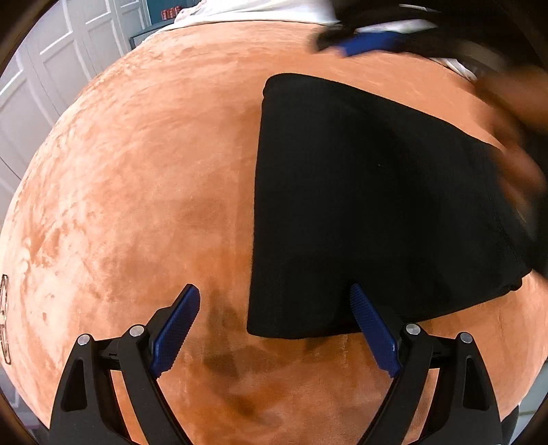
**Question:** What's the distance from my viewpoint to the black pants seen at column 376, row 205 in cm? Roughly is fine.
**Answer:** The camera's distance to the black pants seen at column 376, row 205 comes out to 13cm.

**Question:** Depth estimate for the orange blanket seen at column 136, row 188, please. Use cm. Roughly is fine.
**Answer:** The range from the camera to the orange blanket seen at column 136, row 188 is 16cm.

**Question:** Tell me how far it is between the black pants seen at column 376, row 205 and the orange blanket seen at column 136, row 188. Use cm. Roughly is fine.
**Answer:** Taking depth into account, the black pants seen at column 376, row 205 and the orange blanket seen at column 136, row 188 are 19cm apart.

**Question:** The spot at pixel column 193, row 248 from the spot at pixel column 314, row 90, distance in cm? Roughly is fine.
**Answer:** A straight line from the spot at pixel column 193, row 248 to the spot at pixel column 314, row 90 would be 16cm long.

